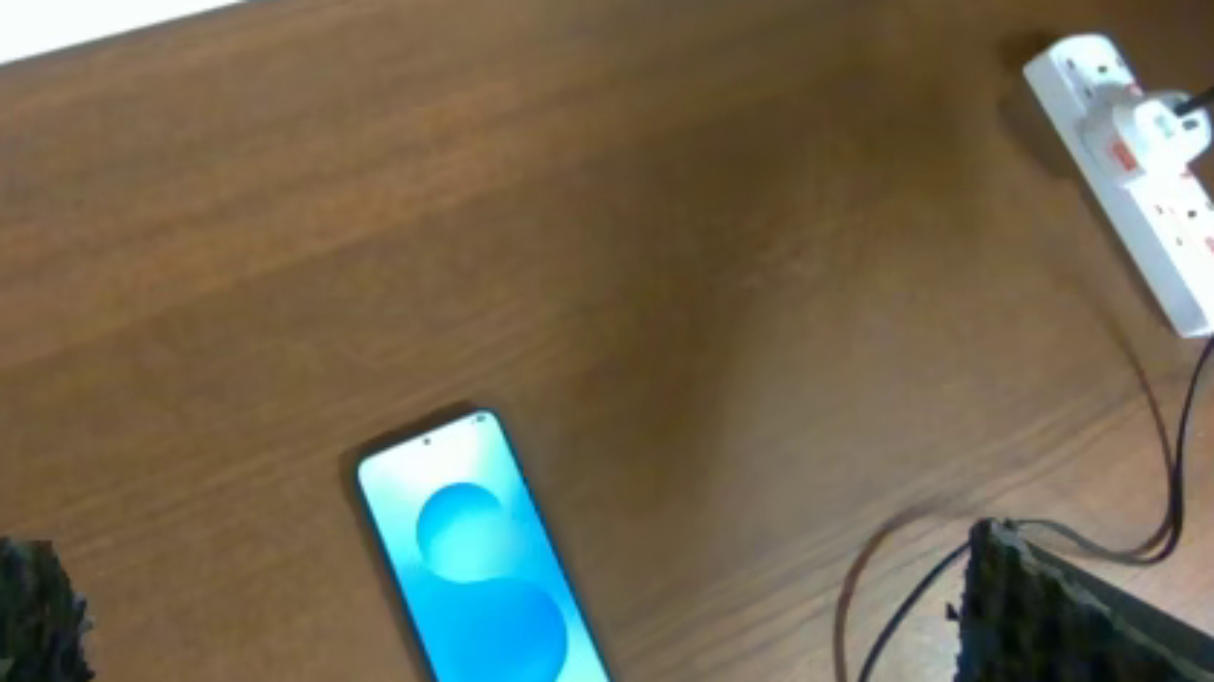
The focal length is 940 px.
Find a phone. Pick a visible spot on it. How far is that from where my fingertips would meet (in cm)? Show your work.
Where the fingertips would meet: at (516, 591), depth ≈ 9.5 cm
Phone: at (495, 614), depth ≈ 43.2 cm
Ahead = object depth - fingertip depth = 43.2 - 9.5 = 33.7 cm
Right of the fingertips ≈ -1.3 cm
Down from the fingertips ≈ 13.0 cm
Total distance = √(ahead² + right² + down²) = √(33.7² + (-1.3)² + 13.0²) = 36.1 cm
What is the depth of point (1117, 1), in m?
0.683
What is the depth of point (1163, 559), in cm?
53.9
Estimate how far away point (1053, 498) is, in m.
0.533
